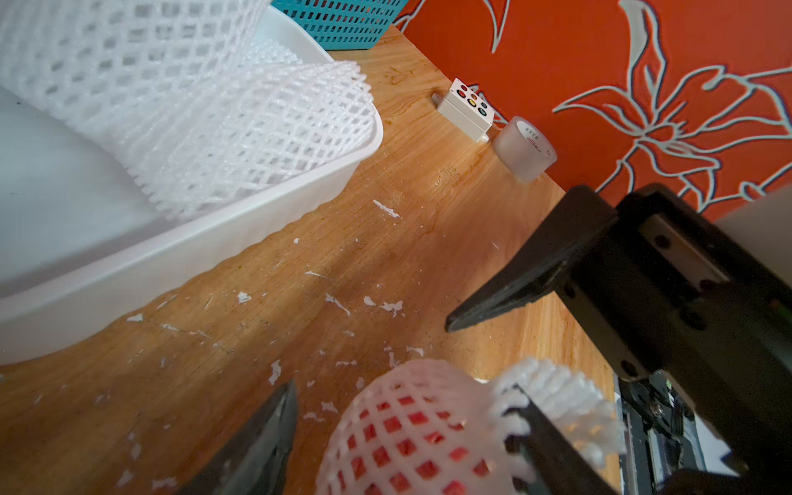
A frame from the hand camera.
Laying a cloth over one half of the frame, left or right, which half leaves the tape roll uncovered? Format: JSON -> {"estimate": "left"}
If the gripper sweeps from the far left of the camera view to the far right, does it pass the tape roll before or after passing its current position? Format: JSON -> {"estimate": "after"}
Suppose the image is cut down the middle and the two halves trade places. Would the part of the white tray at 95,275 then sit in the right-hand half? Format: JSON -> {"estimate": "yes"}
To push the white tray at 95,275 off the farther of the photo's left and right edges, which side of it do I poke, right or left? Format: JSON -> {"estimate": "left"}
